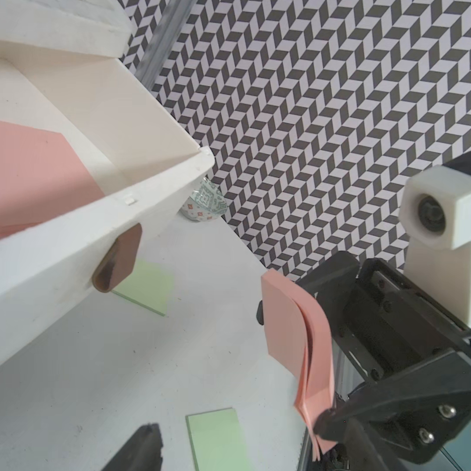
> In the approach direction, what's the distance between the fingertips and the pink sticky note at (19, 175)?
About 11.4 cm along the axis.
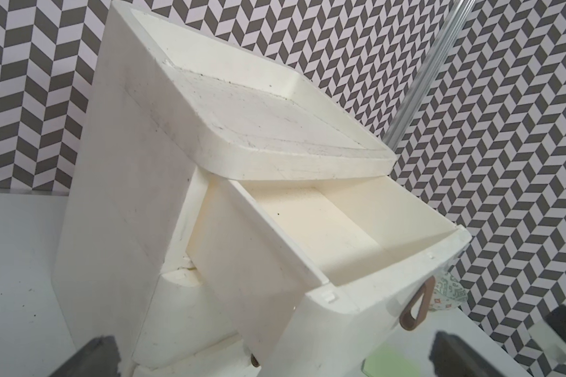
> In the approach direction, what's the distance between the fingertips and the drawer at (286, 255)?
About 6.4 cm along the axis.
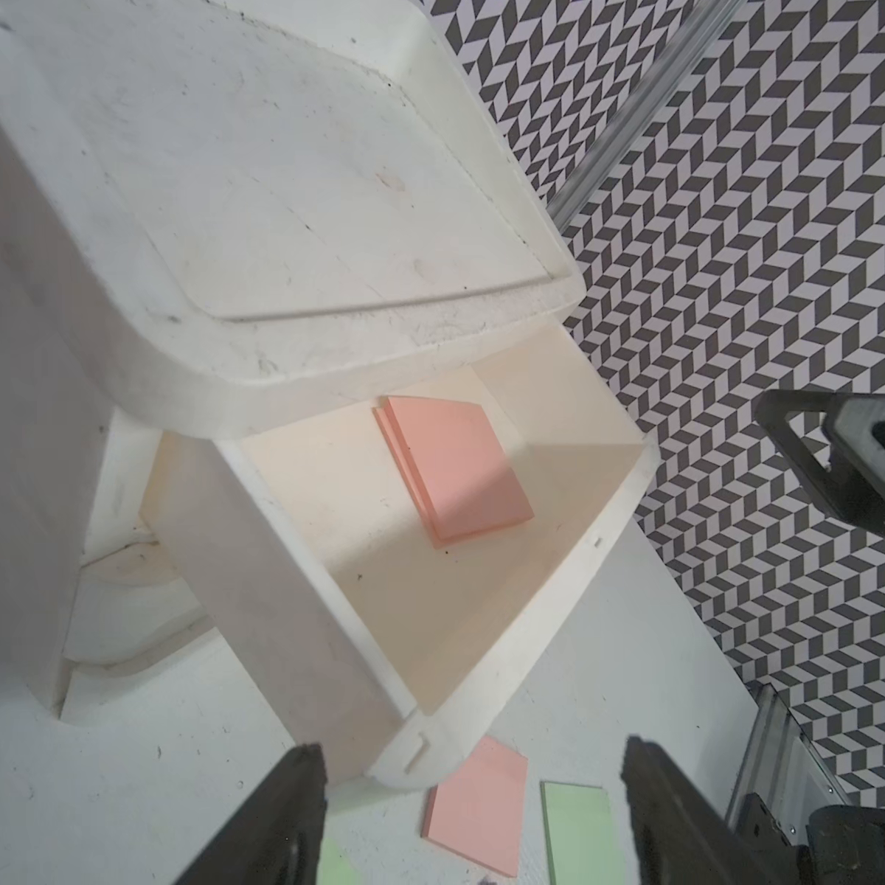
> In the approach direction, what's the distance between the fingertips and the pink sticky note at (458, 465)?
About 18.5 cm along the axis.
